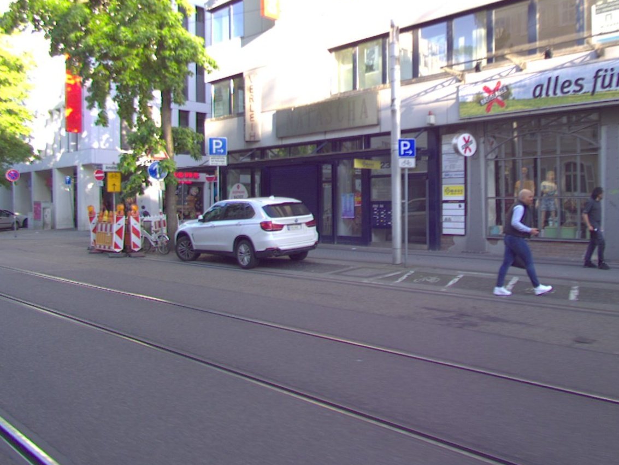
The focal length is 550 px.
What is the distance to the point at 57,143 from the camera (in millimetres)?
36535

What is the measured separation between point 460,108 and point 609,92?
3975mm

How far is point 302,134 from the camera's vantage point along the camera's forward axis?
762 inches

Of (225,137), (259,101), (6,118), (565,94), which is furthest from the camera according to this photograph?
(6,118)

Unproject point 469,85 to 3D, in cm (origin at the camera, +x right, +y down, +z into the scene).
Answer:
(438, -391, 1433)

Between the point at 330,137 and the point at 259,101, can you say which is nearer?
the point at 330,137

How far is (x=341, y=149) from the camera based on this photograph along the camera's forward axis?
61.7 ft

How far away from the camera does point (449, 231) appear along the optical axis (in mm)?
15750

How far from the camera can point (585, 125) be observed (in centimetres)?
1265

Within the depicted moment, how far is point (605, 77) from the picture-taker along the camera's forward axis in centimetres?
1170

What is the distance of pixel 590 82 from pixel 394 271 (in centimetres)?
630

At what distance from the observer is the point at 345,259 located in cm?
1499

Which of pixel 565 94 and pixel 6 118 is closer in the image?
pixel 565 94

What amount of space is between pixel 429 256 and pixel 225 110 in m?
12.9

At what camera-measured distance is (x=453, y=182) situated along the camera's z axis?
51.1ft

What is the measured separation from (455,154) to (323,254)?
491 cm

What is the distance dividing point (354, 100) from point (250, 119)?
5412 mm

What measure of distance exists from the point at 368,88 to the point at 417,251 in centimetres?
571

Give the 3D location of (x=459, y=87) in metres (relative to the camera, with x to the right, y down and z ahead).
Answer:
(4.19, -3.91, 14.59)

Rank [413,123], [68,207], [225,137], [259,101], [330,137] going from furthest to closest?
[68,207]
[225,137]
[259,101]
[330,137]
[413,123]

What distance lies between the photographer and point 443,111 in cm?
1504

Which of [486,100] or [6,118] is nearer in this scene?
[486,100]

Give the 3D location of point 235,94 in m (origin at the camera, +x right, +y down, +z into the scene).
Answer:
(-3.15, -5.85, 23.87)
